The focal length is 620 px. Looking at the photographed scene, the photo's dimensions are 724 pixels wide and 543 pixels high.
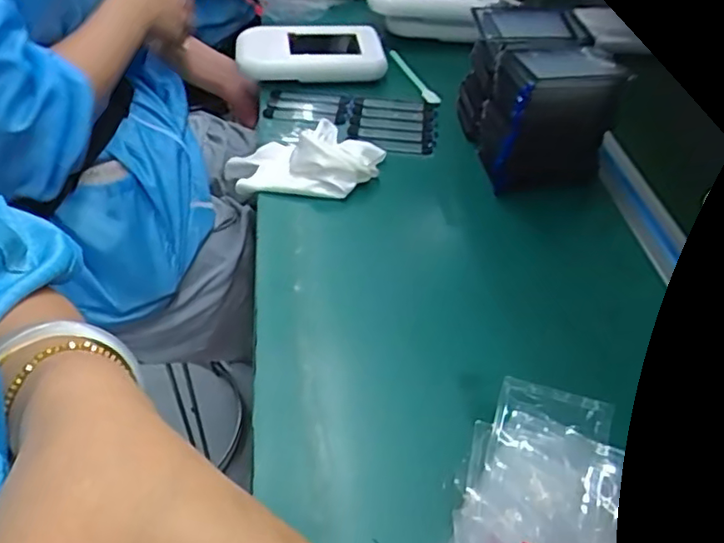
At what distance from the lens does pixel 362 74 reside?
651 millimetres

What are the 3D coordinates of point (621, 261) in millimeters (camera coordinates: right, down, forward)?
(205, -8, 491)

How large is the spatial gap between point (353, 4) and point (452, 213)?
1.277 feet

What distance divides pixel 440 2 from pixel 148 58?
1.161 feet

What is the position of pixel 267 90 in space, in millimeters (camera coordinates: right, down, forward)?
(-97, -185, 634)

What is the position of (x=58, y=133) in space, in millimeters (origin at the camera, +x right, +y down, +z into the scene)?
(-264, -120, 541)

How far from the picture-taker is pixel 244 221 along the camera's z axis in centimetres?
79.3

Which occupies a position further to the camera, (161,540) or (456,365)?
(456,365)

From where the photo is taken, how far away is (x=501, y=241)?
0.52 meters

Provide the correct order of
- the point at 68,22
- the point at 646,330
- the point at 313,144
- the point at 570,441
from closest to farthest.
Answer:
1. the point at 570,441
2. the point at 646,330
3. the point at 313,144
4. the point at 68,22

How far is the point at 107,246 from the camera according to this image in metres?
0.69

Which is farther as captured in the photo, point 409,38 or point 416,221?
point 409,38

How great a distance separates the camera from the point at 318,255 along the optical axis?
47.3 cm

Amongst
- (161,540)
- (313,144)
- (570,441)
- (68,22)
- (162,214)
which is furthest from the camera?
(162,214)

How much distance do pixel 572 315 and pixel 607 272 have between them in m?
0.04

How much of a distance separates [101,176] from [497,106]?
425 mm

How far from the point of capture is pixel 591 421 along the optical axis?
0.33 m

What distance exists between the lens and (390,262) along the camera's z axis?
1.636 ft

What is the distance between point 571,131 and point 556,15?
0.11 meters

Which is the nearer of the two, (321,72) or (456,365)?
(456,365)

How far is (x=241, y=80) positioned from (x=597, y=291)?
59.0 cm

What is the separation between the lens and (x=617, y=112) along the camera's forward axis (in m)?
0.50

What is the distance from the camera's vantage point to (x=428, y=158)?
0.57 m
